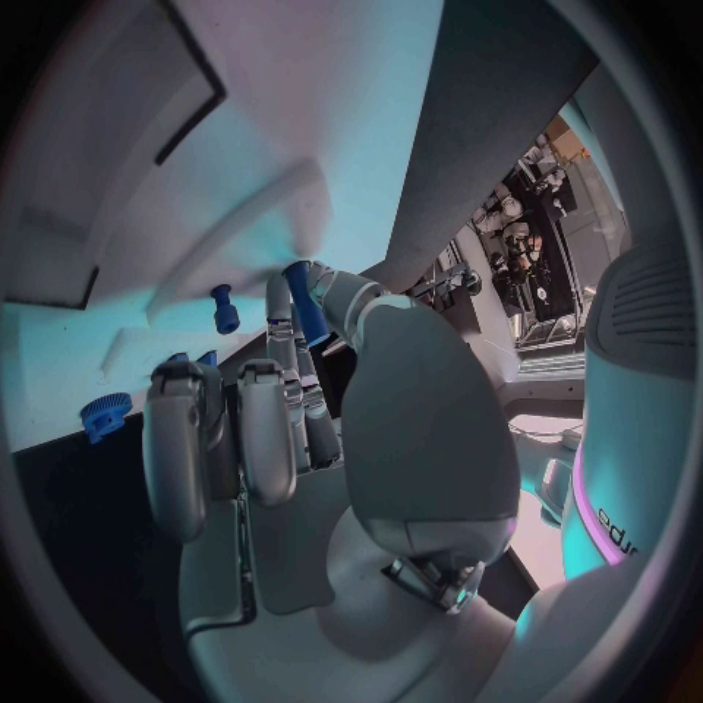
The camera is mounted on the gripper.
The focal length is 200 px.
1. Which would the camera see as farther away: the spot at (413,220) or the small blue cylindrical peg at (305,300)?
the spot at (413,220)
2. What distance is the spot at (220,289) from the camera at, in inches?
4 in
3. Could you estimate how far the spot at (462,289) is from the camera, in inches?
51 in
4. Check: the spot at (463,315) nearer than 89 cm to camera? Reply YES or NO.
NO
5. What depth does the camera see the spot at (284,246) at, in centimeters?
10 cm
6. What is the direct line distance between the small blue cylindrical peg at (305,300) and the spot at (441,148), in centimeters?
12 cm
